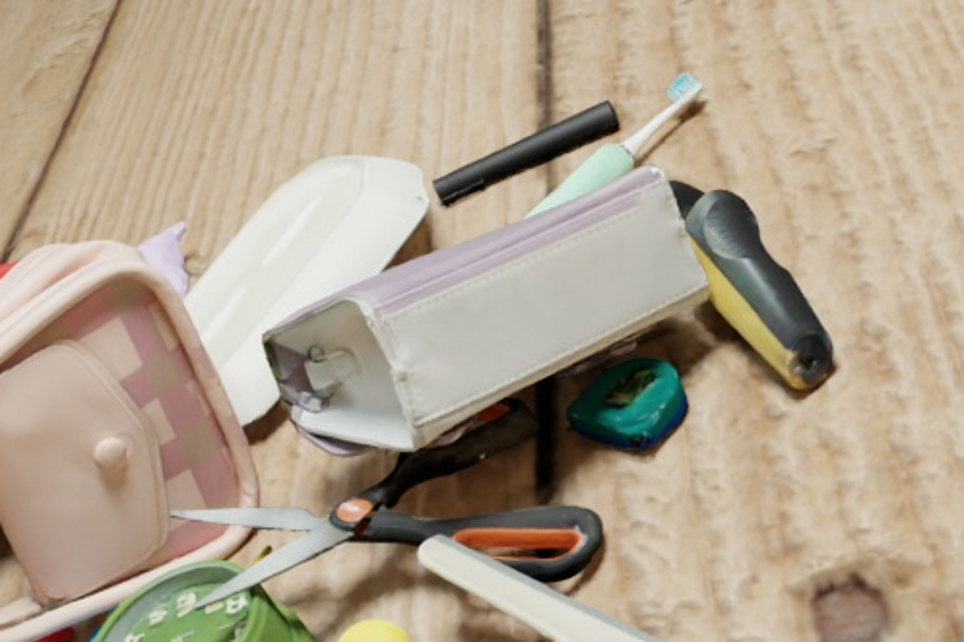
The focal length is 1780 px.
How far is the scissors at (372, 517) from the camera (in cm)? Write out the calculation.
Edge pixels: (176, 515), (514, 400)
Actual size parallel to the image plane ≈ 18.3 cm
Apparent size = √((514 - 176)² + (515 - 400)²) = 357 px
Depth = focal length · actual size / apparent size = 1780 · 18.3 / 357 = 91.2 cm
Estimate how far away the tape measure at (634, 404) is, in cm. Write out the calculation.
Edge pixels: (568, 405), (688, 405)
Actual size parallel to the image plane ≈ 6.3 cm
Apparent size = 688 - 568 = 120 px
Depth = focal length · actual size / apparent size = 1780 · 6.3 / 120 = 93.5 cm
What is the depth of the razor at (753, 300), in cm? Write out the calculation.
Edge pixels: (677, 180), (809, 392)
Actual size parallel to the image plane ≈ 13.3 cm
Apparent size = √((809 - 677)² + (392 - 180)²) = 250 px
Depth = focal length · actual size / apparent size = 1780 · 13.3 / 250 = 94.7 cm
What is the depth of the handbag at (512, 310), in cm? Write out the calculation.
Edge pixels: (290, 408), (687, 234)
Actual size parallel to the image plane ≈ 23.3 cm
Apparent size = √((687 - 290)² + (408 - 234)²) = 433 px
Depth = focal length · actual size / apparent size = 1780 · 23.3 / 433 = 95.8 cm
